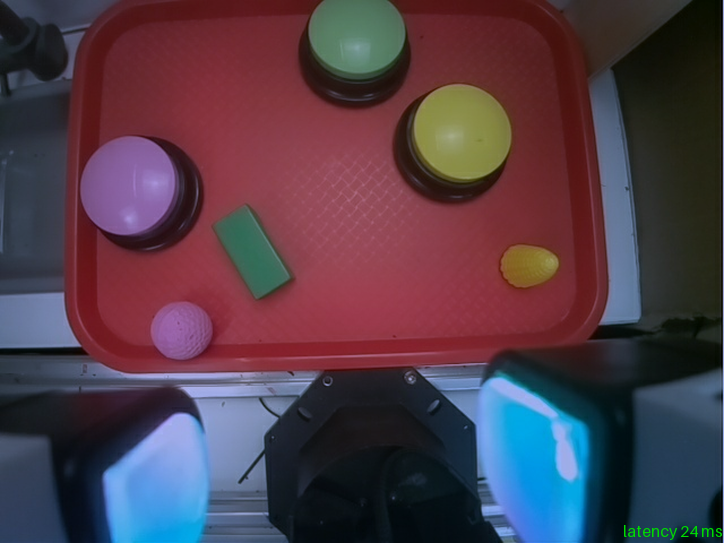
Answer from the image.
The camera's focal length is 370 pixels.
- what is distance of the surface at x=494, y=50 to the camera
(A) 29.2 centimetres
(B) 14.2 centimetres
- A
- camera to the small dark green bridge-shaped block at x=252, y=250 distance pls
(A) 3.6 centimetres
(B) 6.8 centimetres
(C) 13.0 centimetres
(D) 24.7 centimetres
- D
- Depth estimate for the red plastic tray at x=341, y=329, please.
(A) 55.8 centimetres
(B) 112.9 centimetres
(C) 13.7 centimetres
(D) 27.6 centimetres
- D
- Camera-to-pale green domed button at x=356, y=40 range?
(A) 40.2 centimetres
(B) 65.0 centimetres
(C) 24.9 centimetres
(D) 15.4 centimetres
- C
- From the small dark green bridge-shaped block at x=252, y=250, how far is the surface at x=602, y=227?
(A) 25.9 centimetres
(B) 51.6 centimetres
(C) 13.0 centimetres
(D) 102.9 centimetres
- A
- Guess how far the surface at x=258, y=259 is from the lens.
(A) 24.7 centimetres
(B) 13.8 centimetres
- A
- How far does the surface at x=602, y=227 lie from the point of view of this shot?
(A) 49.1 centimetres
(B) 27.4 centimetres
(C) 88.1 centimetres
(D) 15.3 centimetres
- B
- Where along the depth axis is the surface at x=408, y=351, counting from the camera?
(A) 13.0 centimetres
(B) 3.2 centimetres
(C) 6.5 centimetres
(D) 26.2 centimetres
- D
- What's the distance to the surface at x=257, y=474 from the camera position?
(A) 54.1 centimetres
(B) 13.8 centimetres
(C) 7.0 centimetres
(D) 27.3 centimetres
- D
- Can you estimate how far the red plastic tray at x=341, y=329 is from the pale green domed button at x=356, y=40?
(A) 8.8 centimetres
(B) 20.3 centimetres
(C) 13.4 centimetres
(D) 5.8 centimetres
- B
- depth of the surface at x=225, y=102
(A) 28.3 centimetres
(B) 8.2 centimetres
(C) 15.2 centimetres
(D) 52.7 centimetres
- A
